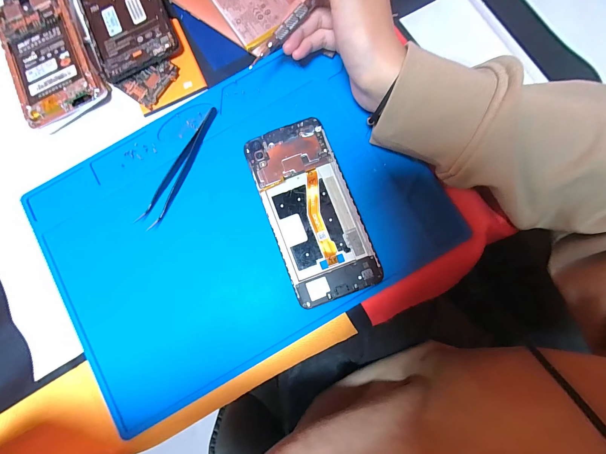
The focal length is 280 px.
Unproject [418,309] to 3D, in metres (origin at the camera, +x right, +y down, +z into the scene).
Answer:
(0.164, 0.116, 0.402)

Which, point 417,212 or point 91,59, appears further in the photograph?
point 91,59

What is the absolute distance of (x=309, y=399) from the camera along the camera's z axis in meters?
0.408

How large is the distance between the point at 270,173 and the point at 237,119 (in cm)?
6.3

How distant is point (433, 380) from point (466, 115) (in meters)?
0.281

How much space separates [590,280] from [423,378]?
192 mm

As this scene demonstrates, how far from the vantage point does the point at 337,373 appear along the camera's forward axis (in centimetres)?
40.7

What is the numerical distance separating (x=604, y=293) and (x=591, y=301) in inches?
0.61

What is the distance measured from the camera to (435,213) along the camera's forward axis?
9.19 inches

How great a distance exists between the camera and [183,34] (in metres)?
0.270

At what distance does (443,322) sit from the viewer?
0.408 m

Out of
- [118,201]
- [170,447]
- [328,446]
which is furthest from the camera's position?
[170,447]

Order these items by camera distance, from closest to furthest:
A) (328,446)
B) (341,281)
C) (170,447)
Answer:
(341,281), (328,446), (170,447)

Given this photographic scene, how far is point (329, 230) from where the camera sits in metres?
0.235

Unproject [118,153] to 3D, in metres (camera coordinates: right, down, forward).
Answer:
(-0.167, -0.067, 0.257)

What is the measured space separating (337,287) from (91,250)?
214 millimetres

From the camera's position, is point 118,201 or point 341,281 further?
point 118,201

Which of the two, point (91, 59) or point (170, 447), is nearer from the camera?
point (91, 59)

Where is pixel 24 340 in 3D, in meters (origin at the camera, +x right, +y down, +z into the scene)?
(-0.233, 0.096, 0.239)

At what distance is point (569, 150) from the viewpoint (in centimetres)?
18.8

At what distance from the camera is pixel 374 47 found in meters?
0.190

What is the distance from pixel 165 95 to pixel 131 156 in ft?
0.209

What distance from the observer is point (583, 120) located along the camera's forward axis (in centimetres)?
19.1
